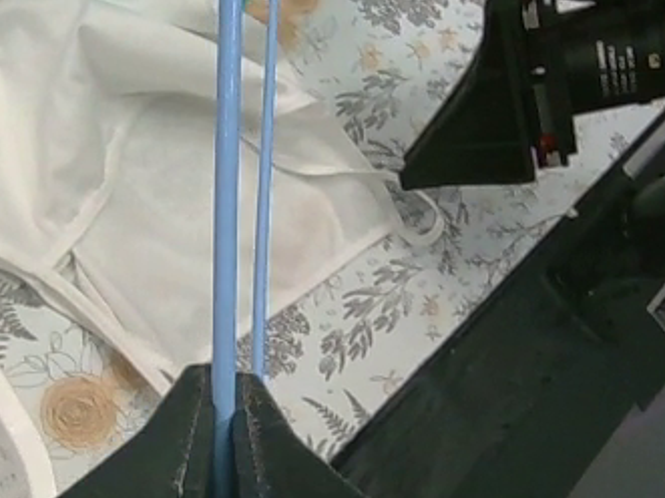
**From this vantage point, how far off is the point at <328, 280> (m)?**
approximately 0.494 meters

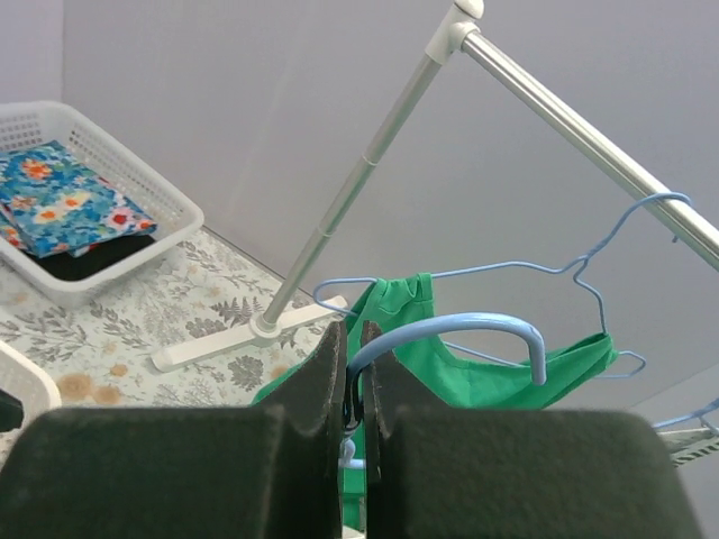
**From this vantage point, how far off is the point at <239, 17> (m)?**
approximately 0.654 meters

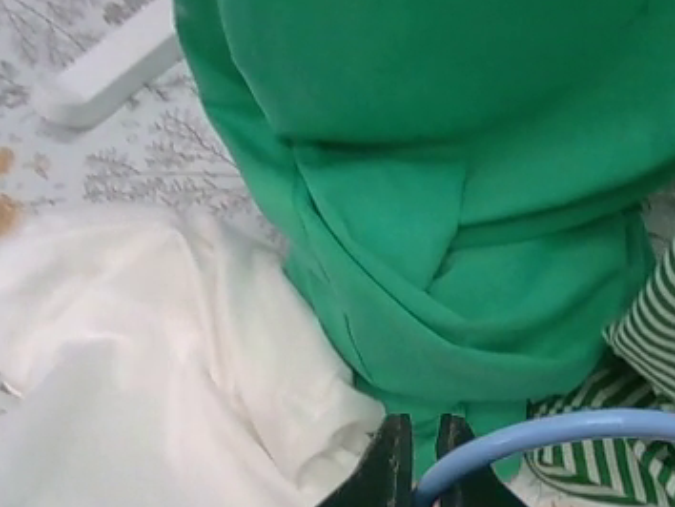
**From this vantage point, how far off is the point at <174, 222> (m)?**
approximately 0.446 meters

